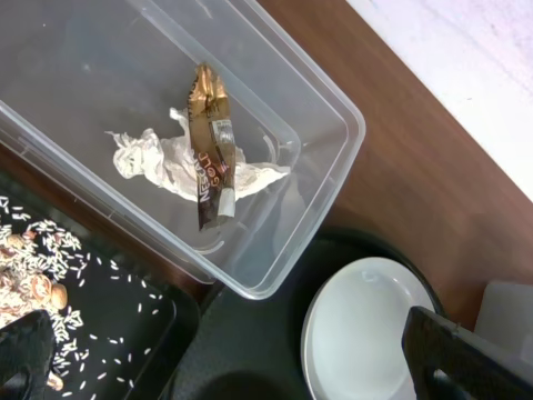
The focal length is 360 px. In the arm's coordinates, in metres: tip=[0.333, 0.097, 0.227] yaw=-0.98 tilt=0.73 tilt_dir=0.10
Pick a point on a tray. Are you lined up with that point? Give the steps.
Tray: at (138, 312)
Spot straight below the gripper: (123, 283)
Offset right in the image ≈ 0.014 m
Offset up in the image ≈ -0.025 m
Image right, in the arm's axes = (cos(yaw), sin(yaw)) = (cos(-0.98), sin(-0.98)) = (0.557, -0.830)
Image up, in the arm's axes = (-sin(yaw), cos(yaw)) = (0.830, 0.557)
Move = offset right · image right + offset up · image up = 0.014 · (0.557, -0.830) + (-0.025) · (0.830, 0.557) = (-0.013, -0.026) m
New position = tip + move = (0.333, 0.097) + (-0.013, -0.026) = (0.320, 0.071) m
Length of the move = √((-0.013)² + (-0.026)²) = 0.029 m
Lined up (within 0.02 m)? 0.029 ≥ 0.02, so no
